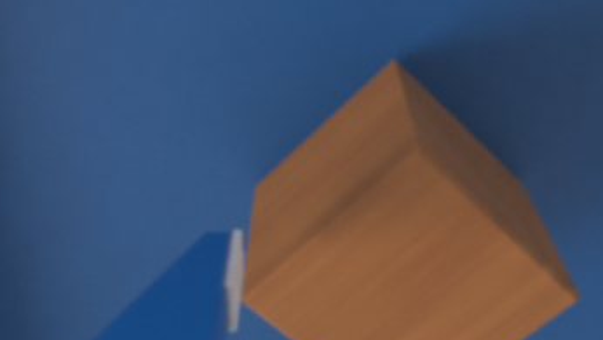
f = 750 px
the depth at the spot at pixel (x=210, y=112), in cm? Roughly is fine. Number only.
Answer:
18
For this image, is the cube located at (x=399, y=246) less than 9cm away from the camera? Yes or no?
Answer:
No.
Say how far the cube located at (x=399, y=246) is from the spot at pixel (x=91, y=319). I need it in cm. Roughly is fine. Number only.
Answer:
10
